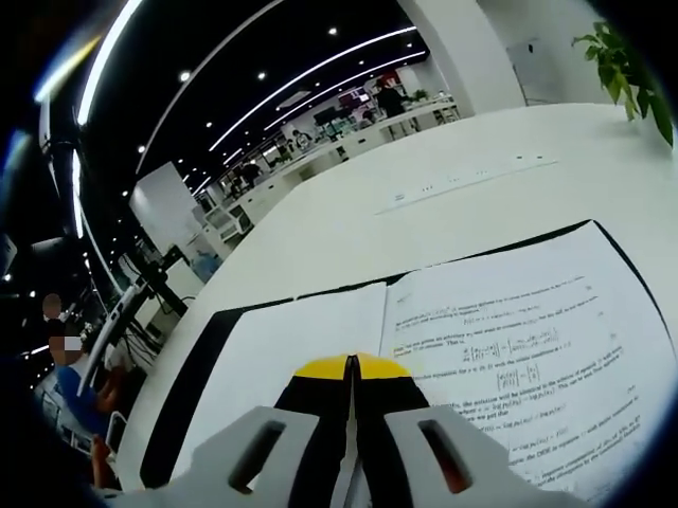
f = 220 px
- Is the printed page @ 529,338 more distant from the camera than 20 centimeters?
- no
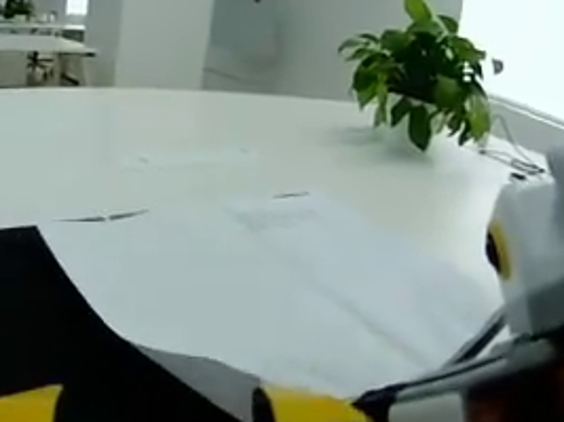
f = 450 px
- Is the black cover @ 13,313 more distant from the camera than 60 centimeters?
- no
